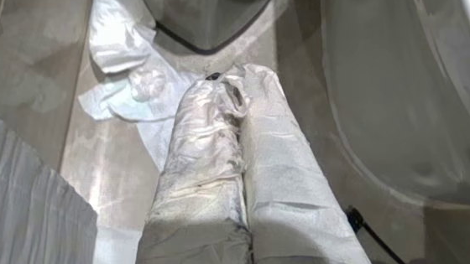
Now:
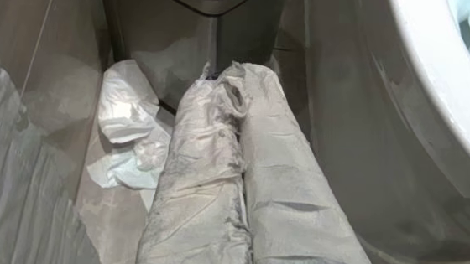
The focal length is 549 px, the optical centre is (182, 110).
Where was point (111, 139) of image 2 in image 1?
[103, 68]
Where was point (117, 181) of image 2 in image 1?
[112, 113]
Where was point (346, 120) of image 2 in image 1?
[363, 48]
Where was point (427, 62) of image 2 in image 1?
out of view
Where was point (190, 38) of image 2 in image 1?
out of view
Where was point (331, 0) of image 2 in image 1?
out of view
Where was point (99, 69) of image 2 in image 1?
out of view
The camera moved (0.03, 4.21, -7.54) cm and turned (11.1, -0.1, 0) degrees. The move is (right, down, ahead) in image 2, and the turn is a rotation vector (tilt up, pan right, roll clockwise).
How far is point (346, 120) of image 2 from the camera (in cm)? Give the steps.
Match in image 1: (363, 48)
Lens distortion: small
Corrected for the turn = (363, 48) rotated by (-11.1, 0.1, 0) degrees = (364, 155)
Shift in y = 155 − 120 = 35 px
Pixels from centre = 155 − 110 = 45 px
Depth = (focal length × move down − pixels from centre × move ahead) ÷ shift = (549 × 4.21 − 45 × (-7.54)) ÷ 35 = (2311.29 − (-339.3)) ÷ 35 = 2650.59 ÷ 35 = 75.7 cm
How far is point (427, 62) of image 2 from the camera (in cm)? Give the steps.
Match in image 1: out of view, so can't triangulate
Depth by eye ≈ 39.2 cm
